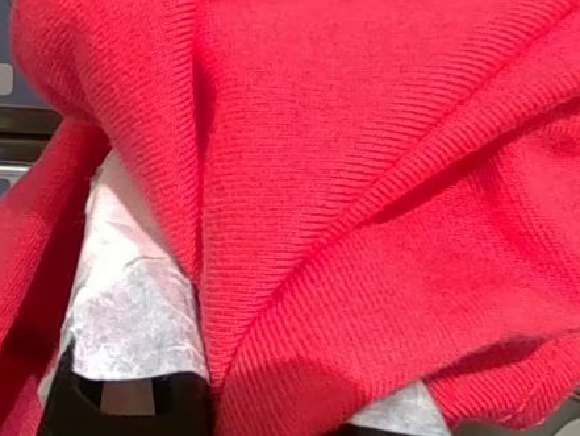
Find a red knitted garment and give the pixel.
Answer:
(380,33)

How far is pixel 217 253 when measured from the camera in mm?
94

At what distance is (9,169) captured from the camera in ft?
0.930

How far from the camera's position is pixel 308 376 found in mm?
90

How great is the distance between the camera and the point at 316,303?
94 mm

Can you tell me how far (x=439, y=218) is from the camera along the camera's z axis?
10.5 cm

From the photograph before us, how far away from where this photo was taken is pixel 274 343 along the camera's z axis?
0.304 ft
